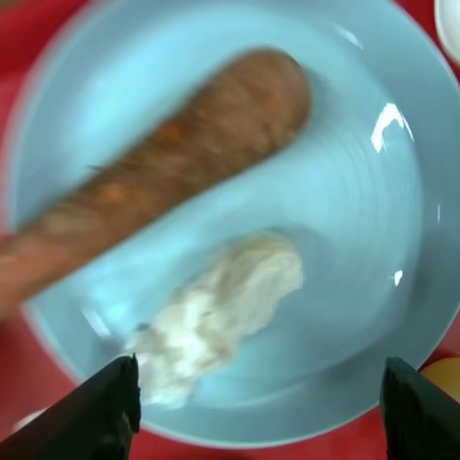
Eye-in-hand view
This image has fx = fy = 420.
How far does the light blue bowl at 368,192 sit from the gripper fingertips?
Something like 0.114 m.
